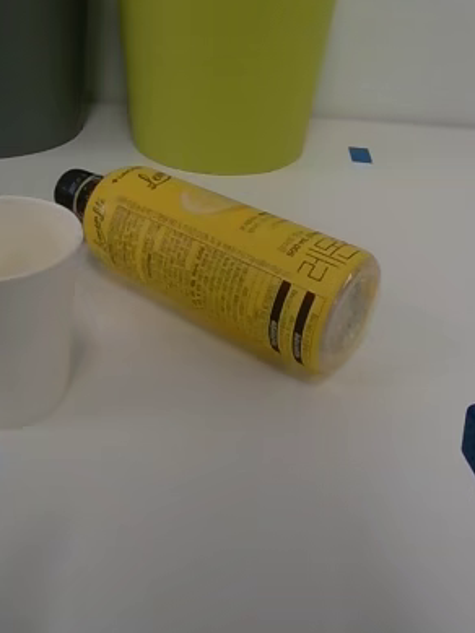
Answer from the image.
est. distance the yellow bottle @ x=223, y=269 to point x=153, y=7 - 0.254 metres
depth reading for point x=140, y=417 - 0.297 metres
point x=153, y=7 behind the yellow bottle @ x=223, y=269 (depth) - 0.138 metres
